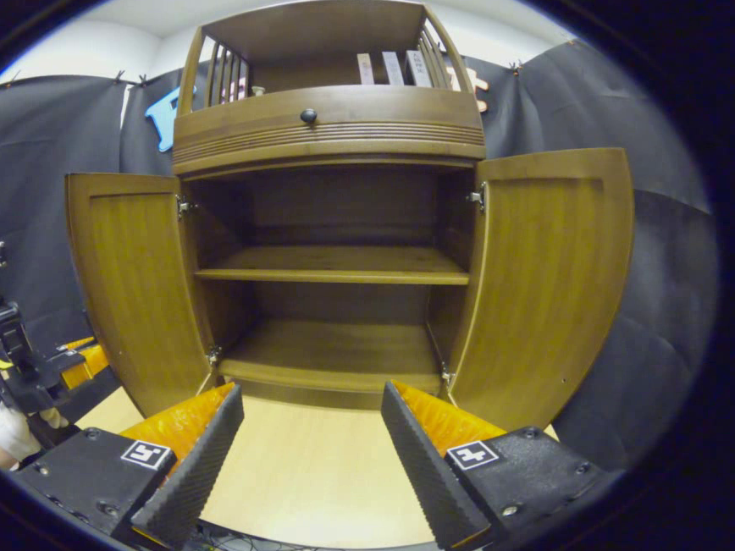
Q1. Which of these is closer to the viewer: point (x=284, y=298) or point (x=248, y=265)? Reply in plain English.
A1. Point (x=248, y=265), I think.

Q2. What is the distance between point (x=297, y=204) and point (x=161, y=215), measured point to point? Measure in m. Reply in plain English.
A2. About 0.411 m, straight-line.

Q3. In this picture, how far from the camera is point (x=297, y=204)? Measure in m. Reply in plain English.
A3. 0.717 m, roughly.

